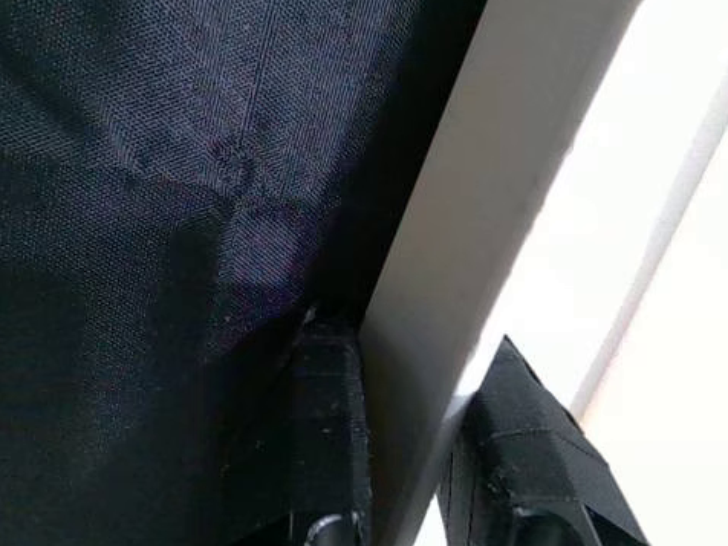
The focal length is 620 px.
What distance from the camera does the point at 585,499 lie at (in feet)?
0.222

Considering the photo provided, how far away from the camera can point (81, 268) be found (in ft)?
0.272

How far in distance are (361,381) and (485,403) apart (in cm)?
1.5

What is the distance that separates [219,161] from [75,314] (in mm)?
29

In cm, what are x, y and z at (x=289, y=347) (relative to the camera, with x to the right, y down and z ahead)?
(-1.0, 1.0, 8.1)

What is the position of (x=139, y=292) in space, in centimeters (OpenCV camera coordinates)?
(-3.2, 0.3, 8.6)

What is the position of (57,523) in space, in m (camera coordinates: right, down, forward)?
(-0.048, 0.039, 0.093)

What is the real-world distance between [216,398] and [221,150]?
0.037 m

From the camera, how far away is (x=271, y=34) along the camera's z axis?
84 millimetres

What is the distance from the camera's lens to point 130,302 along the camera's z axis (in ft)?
0.285

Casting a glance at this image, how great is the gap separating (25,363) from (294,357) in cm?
3.7

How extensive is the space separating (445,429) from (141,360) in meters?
0.046

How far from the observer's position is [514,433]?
0.229ft

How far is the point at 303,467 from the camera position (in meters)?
0.062

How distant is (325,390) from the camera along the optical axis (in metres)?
0.072

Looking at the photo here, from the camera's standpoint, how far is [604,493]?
6.8 centimetres

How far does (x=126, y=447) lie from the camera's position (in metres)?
0.094

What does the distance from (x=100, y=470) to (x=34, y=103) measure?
0.180ft
